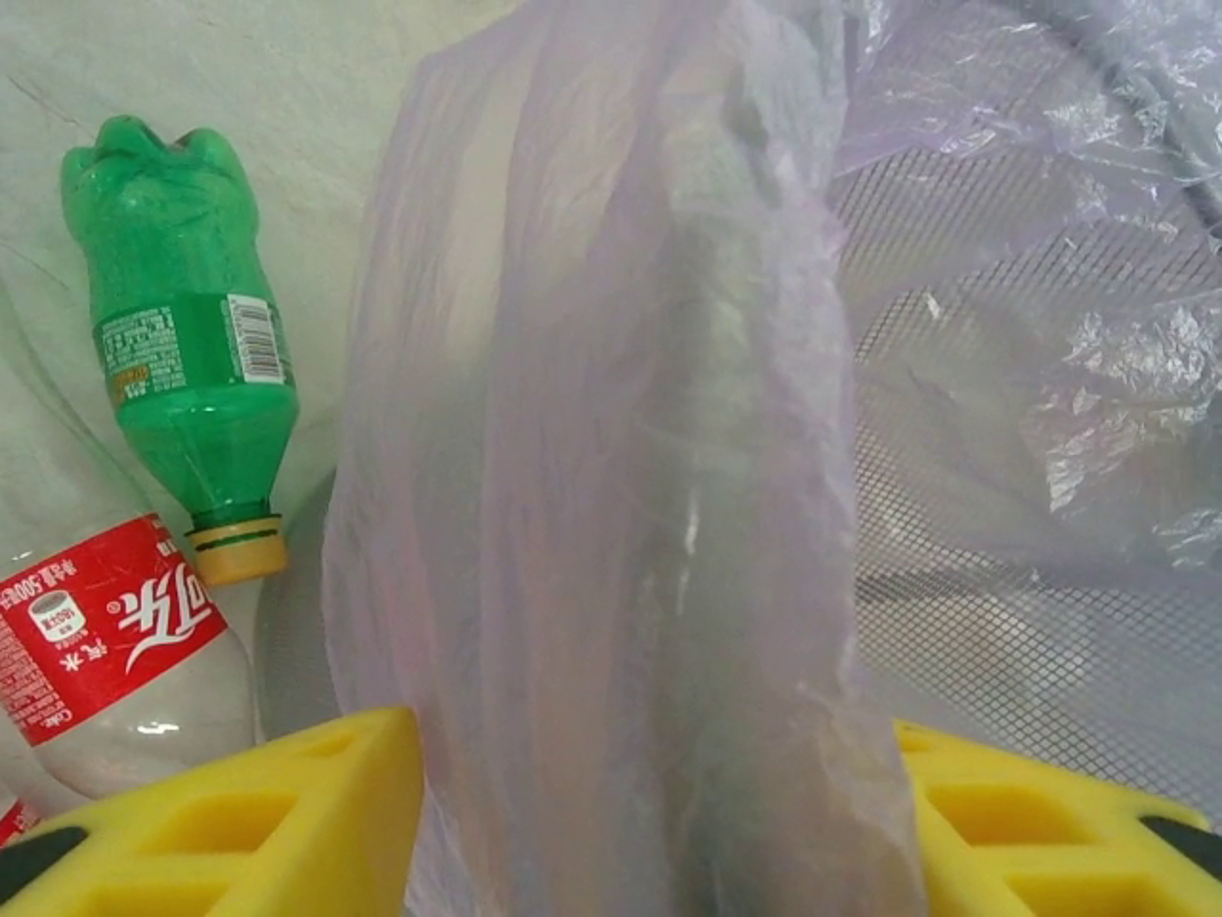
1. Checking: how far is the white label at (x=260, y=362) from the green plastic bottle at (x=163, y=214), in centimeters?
~6.2cm
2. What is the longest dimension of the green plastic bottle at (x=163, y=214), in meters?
~0.172m
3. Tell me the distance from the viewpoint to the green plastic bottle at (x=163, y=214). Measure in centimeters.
~26.2cm
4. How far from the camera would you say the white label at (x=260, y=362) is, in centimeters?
~26.4cm
